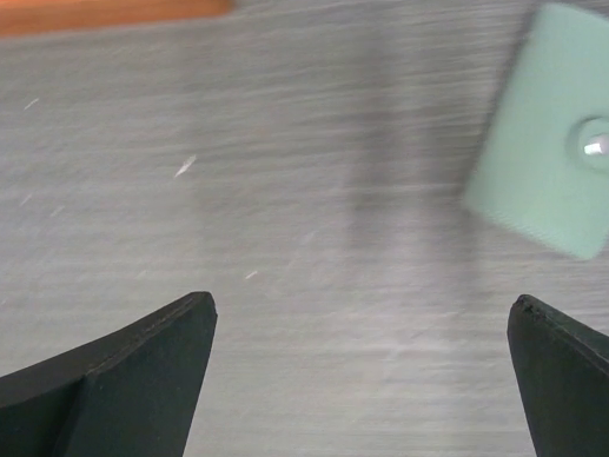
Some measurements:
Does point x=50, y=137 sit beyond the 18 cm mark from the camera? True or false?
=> true
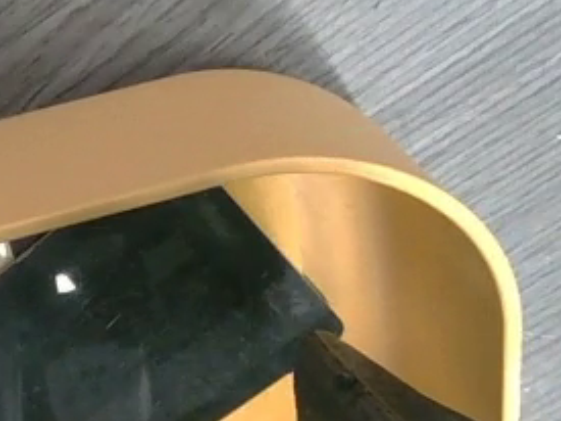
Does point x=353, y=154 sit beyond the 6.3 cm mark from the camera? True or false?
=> true
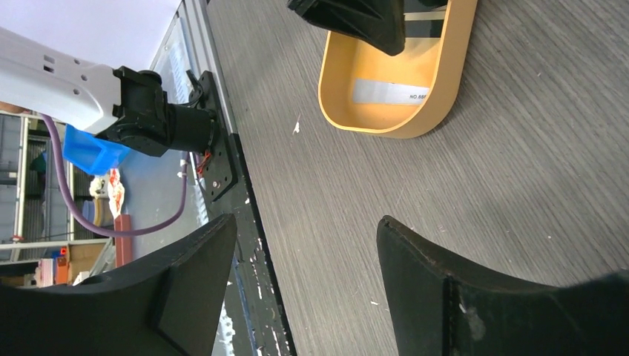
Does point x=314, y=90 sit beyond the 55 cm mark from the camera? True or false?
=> false
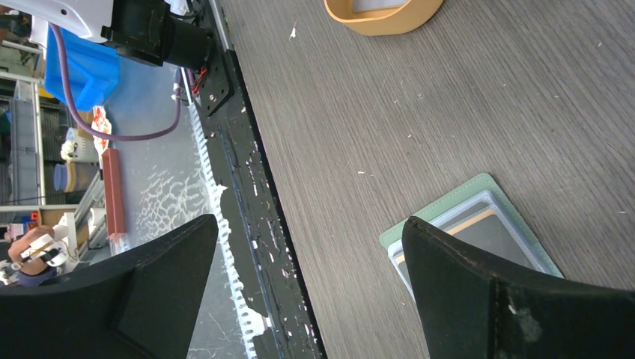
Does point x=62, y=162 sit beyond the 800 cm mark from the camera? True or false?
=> false
